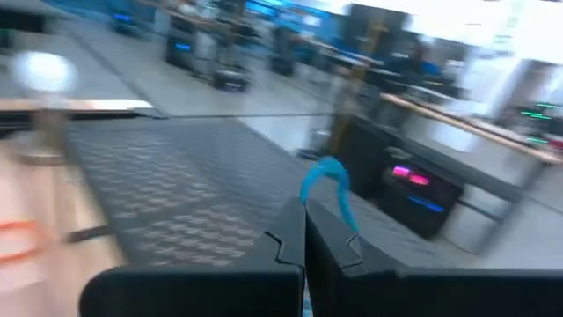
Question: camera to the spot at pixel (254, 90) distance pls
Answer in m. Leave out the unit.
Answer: 4.421

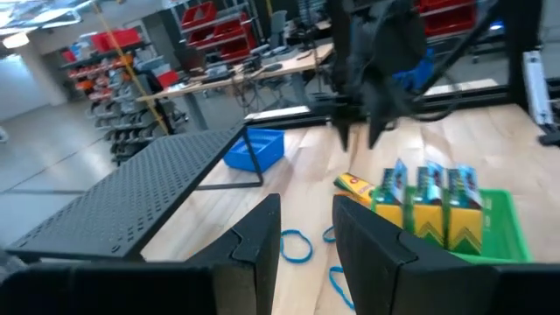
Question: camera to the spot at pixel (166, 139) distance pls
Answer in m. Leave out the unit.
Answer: 0.584

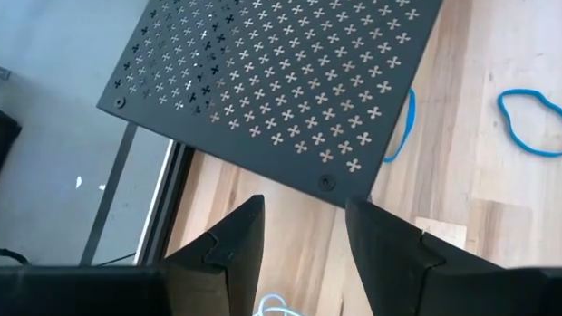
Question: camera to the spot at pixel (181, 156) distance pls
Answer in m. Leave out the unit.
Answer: 0.351

